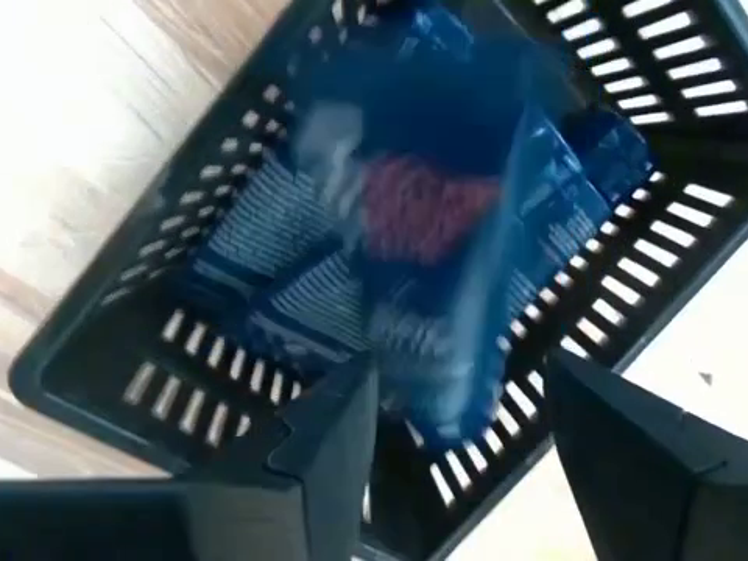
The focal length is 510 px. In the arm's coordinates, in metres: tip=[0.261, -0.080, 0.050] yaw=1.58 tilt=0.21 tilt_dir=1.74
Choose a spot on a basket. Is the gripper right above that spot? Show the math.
Basket: at (128, 371)
Going straight down, the gripper lands at: (447, 328)
Error right in the picture: about -0.076 m
Error up in the picture: about -0.005 m
Picture right, in the arm's axes = (cos(yaw), sin(yaw)) = (cos(1.58), sin(1.58)) = (-0.009, 1.000)
Picture up, in the arm's axes = (-sin(yaw), cos(yaw)) = (-1.000, -0.009)
Move = error right * picture right + error up * picture up = -0.076 * (-0.009, 1.000) + (-0.005) * (-1.000, -0.009) = (0.006, -0.076) m
Goal = tip + move = (0.261, -0.080) + (0.006, -0.076) = (0.267, -0.156) m
Distance to move = sqrt(0.006^2 + (-0.076)^2) = 0.076 m
Lined up (within 0.02 m)? 0.076 >= 0.02, so no
